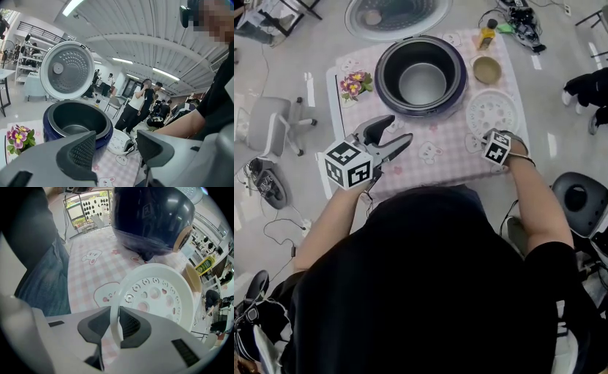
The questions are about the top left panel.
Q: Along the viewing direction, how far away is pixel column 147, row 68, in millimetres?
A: Estimated at 3582 mm.
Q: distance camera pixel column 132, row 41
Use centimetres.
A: That's 210.7 cm.
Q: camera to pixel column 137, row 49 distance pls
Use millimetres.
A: It's about 2416 mm away.
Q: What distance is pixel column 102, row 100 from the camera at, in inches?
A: Roughly 144.7 in.
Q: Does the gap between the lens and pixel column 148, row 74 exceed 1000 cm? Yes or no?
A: No
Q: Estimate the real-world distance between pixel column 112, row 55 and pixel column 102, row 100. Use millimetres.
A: 2887 mm
